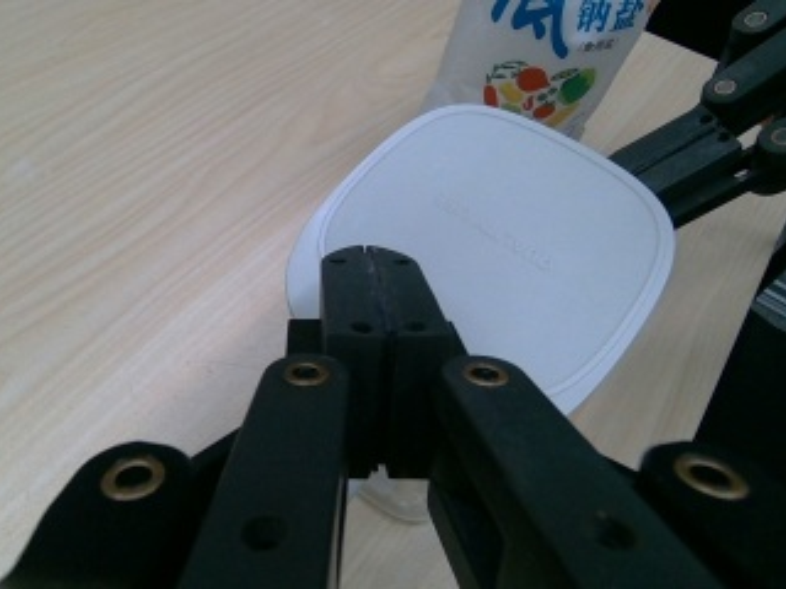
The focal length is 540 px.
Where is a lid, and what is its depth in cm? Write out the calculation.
Position in the image: (529, 227)
Endpoints: (335, 190), (654, 303)
Apparent size = √((654 - 335)² + (303 - 190)²) = 338 px
Physical size ≈ 7.3 cm
Depth = focal length · physical size / apparent size = 540 · 7.3 / 338 = 11.7 cm
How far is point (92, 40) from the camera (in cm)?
36.6
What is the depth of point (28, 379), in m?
0.224
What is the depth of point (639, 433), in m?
0.233
